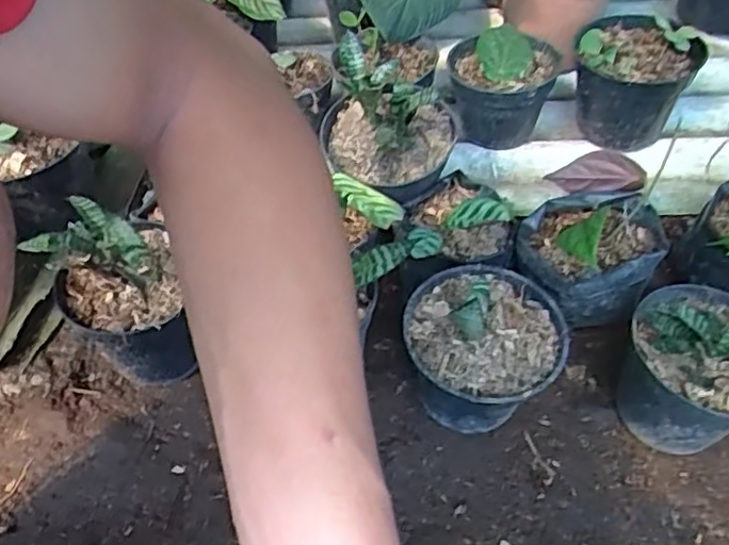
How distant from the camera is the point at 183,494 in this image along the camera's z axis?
0.533 meters

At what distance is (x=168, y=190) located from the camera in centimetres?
24.3

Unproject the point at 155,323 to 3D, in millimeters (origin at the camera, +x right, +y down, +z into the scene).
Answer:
(-162, 39, 500)

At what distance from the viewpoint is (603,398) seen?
22.41 inches

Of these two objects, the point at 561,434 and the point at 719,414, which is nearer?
the point at 719,414

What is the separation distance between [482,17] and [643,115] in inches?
15.19

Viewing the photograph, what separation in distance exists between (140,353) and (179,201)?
0.321 m

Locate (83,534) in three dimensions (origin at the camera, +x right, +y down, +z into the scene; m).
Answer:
(-0.224, 0.210, 0.516)

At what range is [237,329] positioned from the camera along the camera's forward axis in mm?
234

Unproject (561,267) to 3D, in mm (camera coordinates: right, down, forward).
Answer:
(174, -4, 573)

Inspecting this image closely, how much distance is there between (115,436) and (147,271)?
15.3cm

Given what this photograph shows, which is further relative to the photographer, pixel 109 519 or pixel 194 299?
pixel 109 519

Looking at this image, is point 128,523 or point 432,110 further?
point 432,110

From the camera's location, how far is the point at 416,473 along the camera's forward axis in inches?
21.14

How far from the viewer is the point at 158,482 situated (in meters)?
0.539

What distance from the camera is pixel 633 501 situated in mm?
517

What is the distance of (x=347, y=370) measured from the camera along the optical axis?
23.1 cm

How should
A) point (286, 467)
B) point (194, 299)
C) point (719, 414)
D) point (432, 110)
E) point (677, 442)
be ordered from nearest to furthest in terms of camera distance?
point (286, 467), point (194, 299), point (719, 414), point (677, 442), point (432, 110)

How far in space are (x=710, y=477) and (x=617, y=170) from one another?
271 millimetres

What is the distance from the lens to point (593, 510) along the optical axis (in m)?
0.512

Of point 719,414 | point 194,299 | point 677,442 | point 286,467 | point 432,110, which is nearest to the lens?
point 286,467

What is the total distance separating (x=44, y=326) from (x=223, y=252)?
467 mm

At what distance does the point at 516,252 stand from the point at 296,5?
0.708 meters
